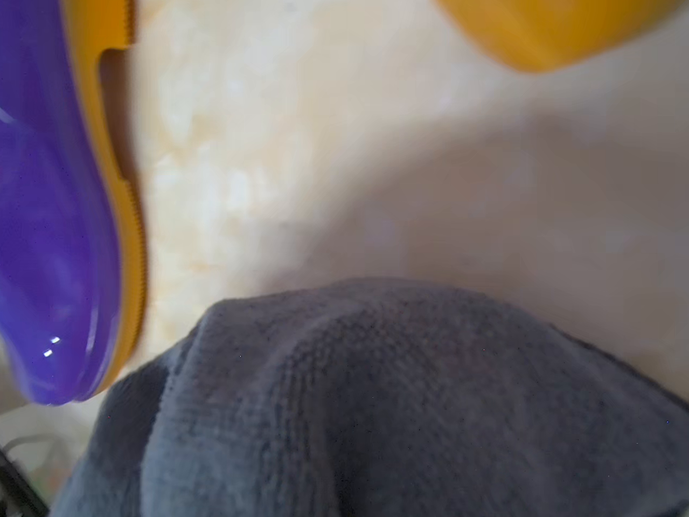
Input: What's the z-distance of the spot at [30, 108] from the camera? Report lengths in cm.
Output: Roughly 14.3 centimetres from the viewpoint.
Input: Compute the depth of the spot at [494, 132] in camera coordinates. Report lengths in cm.
Output: Roughly 9.5 centimetres from the viewpoint.
Input: How far off is the spot at [17, 267] from whoever took this picture? Report lengths in cm.
Output: The depth is 15.0 centimetres.
Input: Which is the closer of the two, the spot at [173, 12] or the spot at [593, 340]?
Output: Closer: the spot at [593, 340]
Input: What's the distance from my viewpoint to the spot at [639, 277]? Report lengths in cm.
Output: The depth is 8.3 centimetres.
Input: From the camera, how far is the spot at [256, 79]? Report lengths in cm.
Output: Its depth is about 13.7 centimetres.
